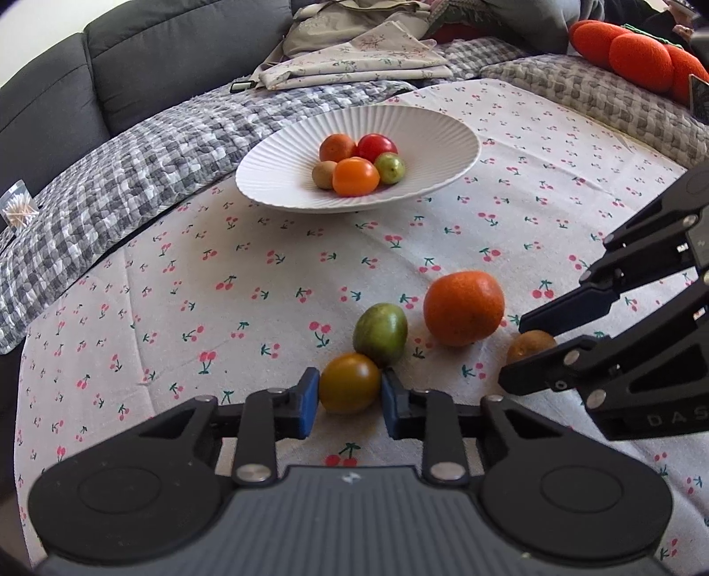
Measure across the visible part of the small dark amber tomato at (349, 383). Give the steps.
Actual size ≈ 2.9 cm
Endpoints: (348, 414), (351, 352)
Apparent size = √((351 − 348)² + (414 − 352)²) = 62 px
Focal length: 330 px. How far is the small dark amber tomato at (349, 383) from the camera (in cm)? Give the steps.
Depth = focal length × actual size ÷ apparent size = 330 × 2.9 ÷ 62 = 15.4 cm
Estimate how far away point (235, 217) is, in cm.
29.4
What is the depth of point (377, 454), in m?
0.144
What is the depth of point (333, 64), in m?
0.406
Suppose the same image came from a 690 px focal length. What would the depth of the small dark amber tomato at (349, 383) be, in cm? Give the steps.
Depth = focal length × actual size ÷ apparent size = 690 × 2.9 ÷ 62 = 32.3 cm
